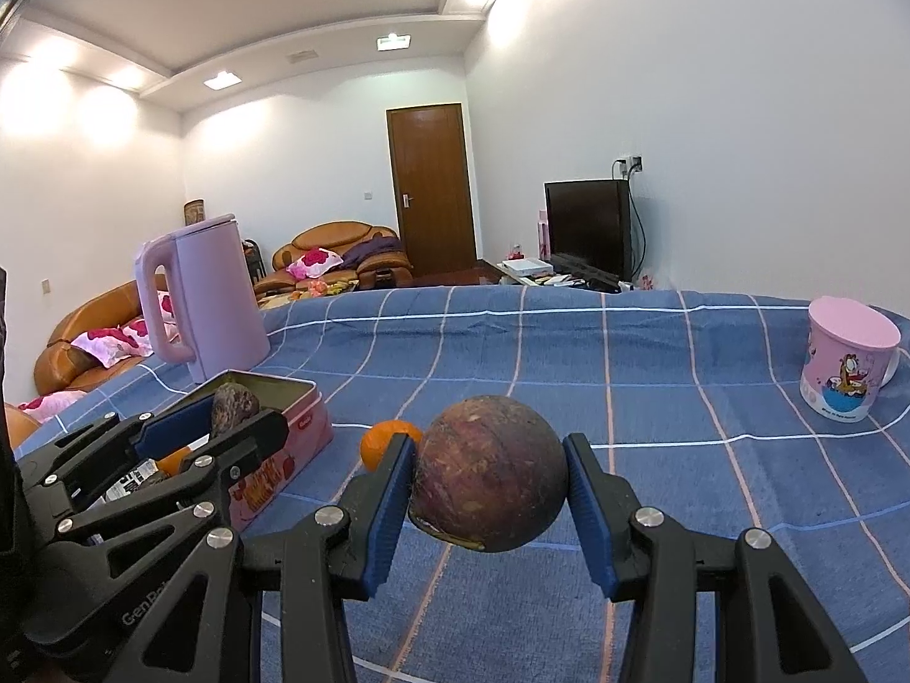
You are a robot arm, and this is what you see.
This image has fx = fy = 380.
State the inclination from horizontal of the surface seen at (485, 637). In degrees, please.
0

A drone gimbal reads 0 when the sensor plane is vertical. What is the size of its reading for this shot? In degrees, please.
22

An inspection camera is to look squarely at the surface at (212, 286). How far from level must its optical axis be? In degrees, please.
1

